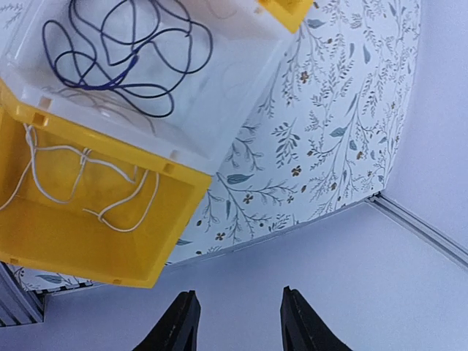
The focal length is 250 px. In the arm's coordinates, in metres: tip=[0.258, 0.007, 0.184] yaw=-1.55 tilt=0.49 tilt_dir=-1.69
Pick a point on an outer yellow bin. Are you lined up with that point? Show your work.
Outer yellow bin: at (47, 235)
Spot straight below the gripper: (151, 153)
Offset right in the picture ≈ -0.112 m
Offset up in the picture ≈ -0.031 m
Picture right, in the arm's axes = (cos(yaw), sin(yaw)) = (cos(-1.55), sin(-1.55)) = (0.021, -1.000)
Picture up, in the arm's axes = (-sin(yaw), cos(yaw)) = (1.000, 0.021)
Move = offset right × picture right + offset up × picture up = -0.112 × (0.021, -1.000) + (-0.031) × (1.000, 0.021) = (-0.033, 0.111) m
Target = tip + move = (0.258, 0.007) + (-0.033, 0.111) = (0.225, 0.118) m
Length of the move = √((-0.033)² + 0.111²) = 0.116 m
Lined up (within 0.02 m)? 0.116 ≥ 0.02, so no
